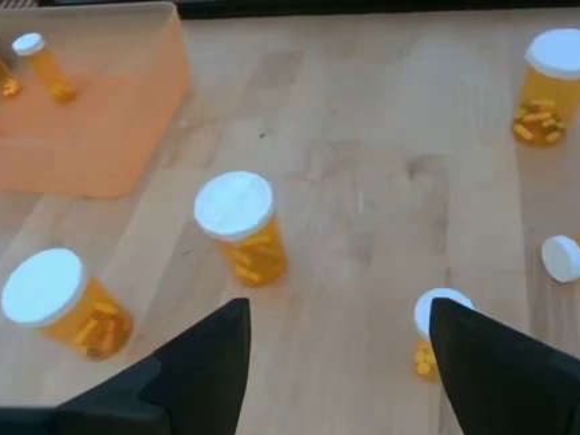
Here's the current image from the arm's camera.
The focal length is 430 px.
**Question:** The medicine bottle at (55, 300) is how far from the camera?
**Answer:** 220 millimeters or so.

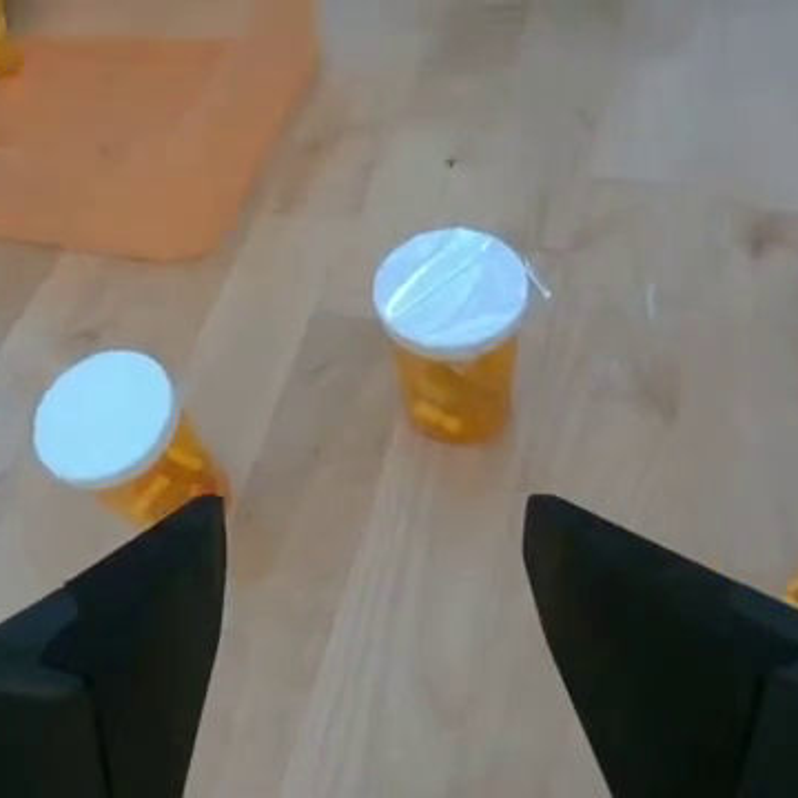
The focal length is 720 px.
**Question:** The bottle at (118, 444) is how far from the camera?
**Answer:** 207 millimeters or so.

